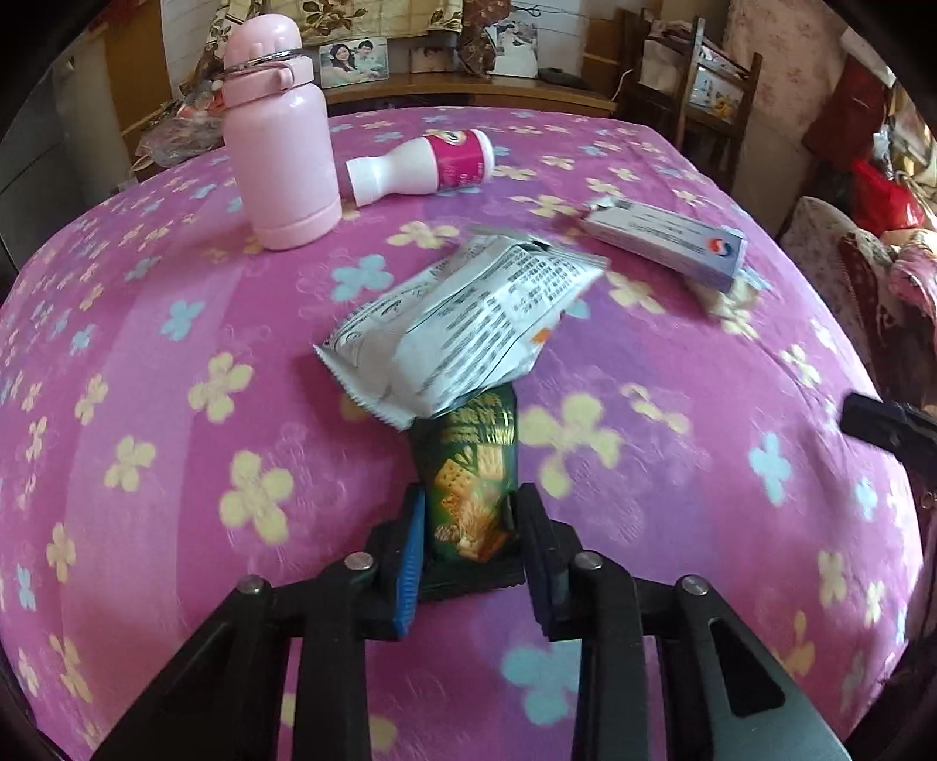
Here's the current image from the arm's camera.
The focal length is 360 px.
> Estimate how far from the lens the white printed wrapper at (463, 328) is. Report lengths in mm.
131 mm
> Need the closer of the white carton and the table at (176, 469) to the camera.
the table
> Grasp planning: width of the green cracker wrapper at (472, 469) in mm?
33 mm
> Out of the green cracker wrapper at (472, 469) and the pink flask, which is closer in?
the green cracker wrapper
